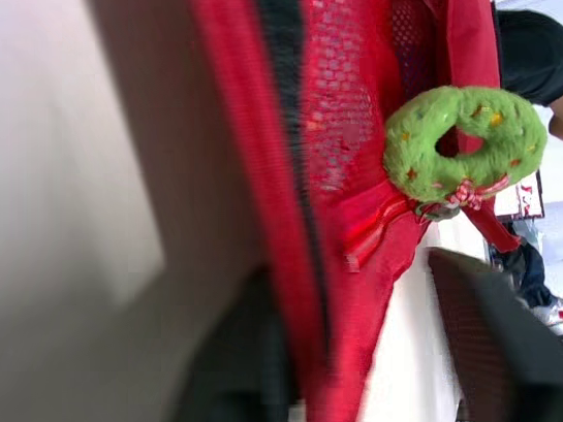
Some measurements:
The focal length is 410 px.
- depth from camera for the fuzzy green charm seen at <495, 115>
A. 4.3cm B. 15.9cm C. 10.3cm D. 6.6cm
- B
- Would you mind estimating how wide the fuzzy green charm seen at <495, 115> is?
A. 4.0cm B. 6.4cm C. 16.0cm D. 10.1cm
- B
